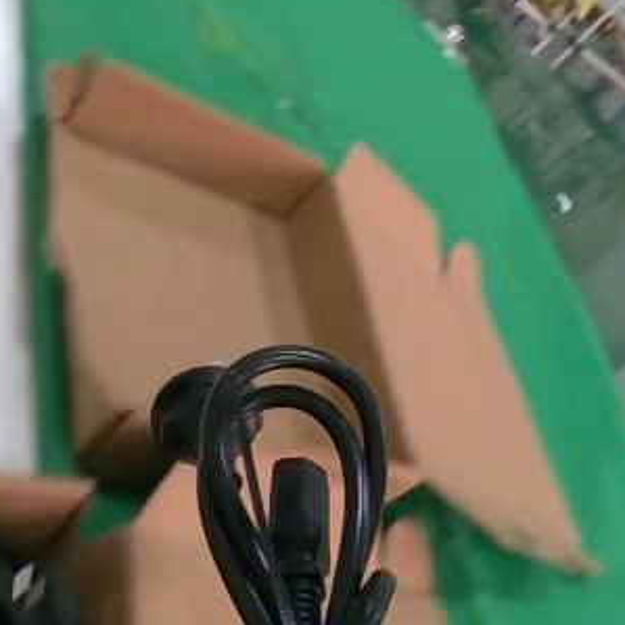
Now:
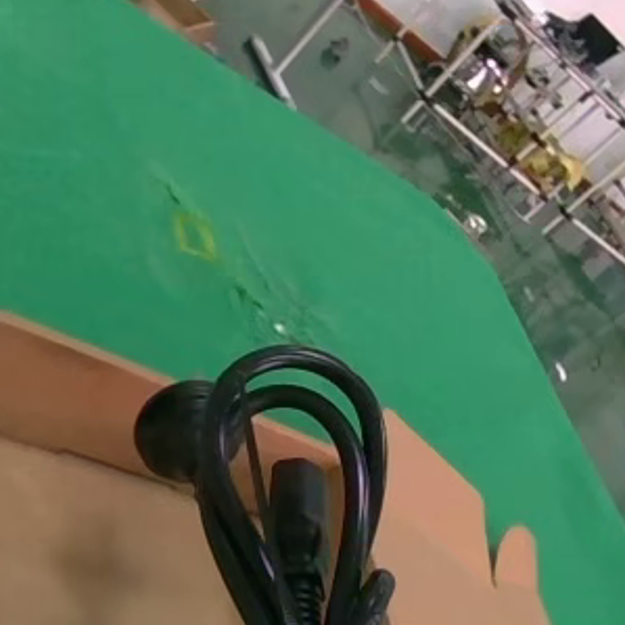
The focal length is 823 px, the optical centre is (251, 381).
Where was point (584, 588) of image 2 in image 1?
[518, 296]
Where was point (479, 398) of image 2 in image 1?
[443, 165]
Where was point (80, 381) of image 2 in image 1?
[156, 109]
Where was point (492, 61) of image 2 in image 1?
out of view
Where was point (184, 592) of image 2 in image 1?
[227, 248]
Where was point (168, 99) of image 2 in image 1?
out of view
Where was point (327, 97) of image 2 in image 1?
out of view
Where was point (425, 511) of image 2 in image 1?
[386, 213]
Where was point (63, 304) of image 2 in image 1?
hidden
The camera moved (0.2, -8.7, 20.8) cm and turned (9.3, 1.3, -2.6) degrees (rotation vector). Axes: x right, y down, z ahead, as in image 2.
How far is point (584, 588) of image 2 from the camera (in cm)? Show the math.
Match in image 1: (518, 296)
Lens distortion: small
Without the rotation = (518, 296) rotated by (-9.3, -1.3, 2.6) degrees = (497, 442)
Parallax in y = 442 − 588 = -146 px
Pixels from centre = 442 − 381 = 61 px
Depth = (focal length × move down − pixels from centre × move ahead) / parallax = (823 × (-8.7) − 61 × 20.8) / (-146) = (-7160.1 − 1268.8) / (-146) = -8428.9 / (-146) = 57.7 cm
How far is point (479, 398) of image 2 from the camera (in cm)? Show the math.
Match in image 1: (443, 165)
Lens distortion: small
Without the rotation = (443, 165) rotated by (-9.3, -1.3, 2.6) degrees = (425, 312)
Parallax in y = 312 − 398 = -86 px
Pixels from centre = 312 − 381 = -69 px
Depth = (focal length × move down − pixels from centre × move ahead) / parallax = (823 × (-8.7) − (-69) × 20.8) / (-86) = (-7160.1 − (-1435.2)) / (-86) = -5724.9 / (-86) = 66.6 cm
